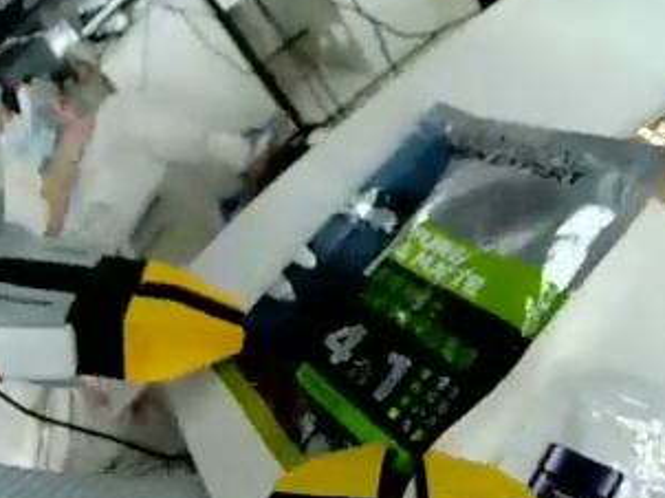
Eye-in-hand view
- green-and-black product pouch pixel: x=448, y=272
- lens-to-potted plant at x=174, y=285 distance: Potted plant not visible.
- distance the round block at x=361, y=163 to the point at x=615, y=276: Not visible.
